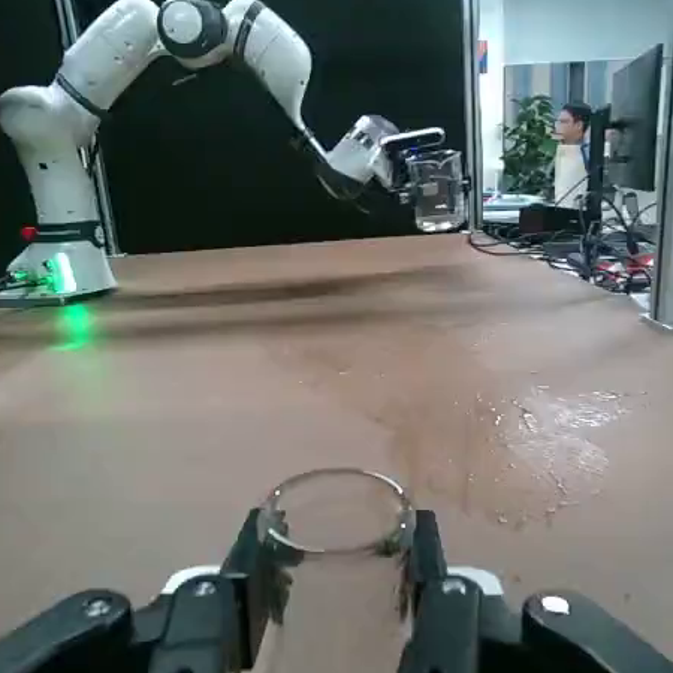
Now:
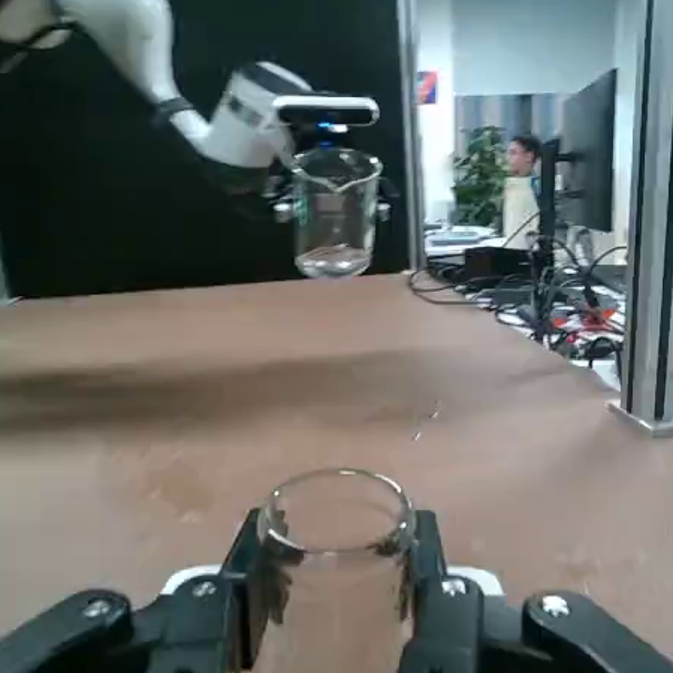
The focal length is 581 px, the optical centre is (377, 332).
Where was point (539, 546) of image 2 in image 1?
[583, 386]
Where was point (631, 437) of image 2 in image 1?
[656, 336]
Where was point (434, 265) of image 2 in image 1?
[490, 225]
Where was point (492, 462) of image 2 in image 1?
[549, 349]
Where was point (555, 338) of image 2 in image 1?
[600, 278]
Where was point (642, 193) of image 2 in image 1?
[668, 149]
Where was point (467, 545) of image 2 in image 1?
[534, 386]
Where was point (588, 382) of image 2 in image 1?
[626, 305]
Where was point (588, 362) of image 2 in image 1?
[626, 293]
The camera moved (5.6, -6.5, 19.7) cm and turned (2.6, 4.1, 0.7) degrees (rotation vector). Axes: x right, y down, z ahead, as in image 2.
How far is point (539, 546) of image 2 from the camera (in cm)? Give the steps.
In image 1: (583, 386)
Lens distortion: small
With the camera's turn undone = (583, 386) rotated by (-2.6, -4.1, -0.7) degrees = (539, 409)
Shift in y = 409 - 546 = -137 px
Pixels from centre = 409 - 332 = 77 px
Depth = (focal length × move down - pixels from centre × move ahead) / shift = (581 × (-6.5) - 77 × 19.7) / (-137) = (-3776.5 - 1516.9) / (-137) = -5293.4 / (-137) = 38.6 cm
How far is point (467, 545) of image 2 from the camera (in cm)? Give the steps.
In image 1: (534, 386)
Lens distortion: small
With the camera's turn undone = (534, 386) rotated by (-2.6, -4.1, -0.7) degrees = (492, 410)
Shift in y = 410 - 545 = -135 px
Pixels from centre = 410 - 332 = 78 px
Depth = (focal length × move down - pixels from centre × move ahead) / shift = (581 × (-6.5) - 78 × 19.7) / (-135) = (-3776.5 - 1536.6) / (-135) = -5313.1 / (-135) = 39.4 cm
